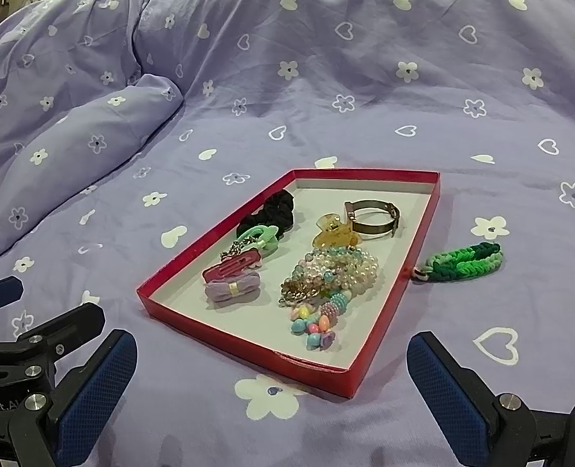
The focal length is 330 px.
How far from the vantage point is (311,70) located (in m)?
0.599

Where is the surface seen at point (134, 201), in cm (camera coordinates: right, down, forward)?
(-26.7, -5.7, 52.3)

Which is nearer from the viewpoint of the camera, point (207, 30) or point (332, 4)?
point (332, 4)

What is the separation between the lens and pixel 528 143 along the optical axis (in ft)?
1.291

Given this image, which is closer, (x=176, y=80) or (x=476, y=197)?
(x=476, y=197)

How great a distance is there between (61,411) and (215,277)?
246 mm

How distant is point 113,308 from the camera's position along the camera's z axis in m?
0.291

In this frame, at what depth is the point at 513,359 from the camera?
0.552 feet

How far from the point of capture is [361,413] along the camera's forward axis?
15.5 cm

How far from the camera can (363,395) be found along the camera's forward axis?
17.0cm

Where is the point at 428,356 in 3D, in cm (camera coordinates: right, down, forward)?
(4.4, 3.8, 8.9)

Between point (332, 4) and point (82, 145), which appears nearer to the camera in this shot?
point (332, 4)

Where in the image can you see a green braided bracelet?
(466, 262)

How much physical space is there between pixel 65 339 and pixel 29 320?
0.309 meters

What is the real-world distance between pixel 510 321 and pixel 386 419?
0.417 ft

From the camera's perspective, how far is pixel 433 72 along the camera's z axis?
507 millimetres

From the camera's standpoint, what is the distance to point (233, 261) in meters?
0.312

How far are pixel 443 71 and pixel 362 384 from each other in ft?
1.845
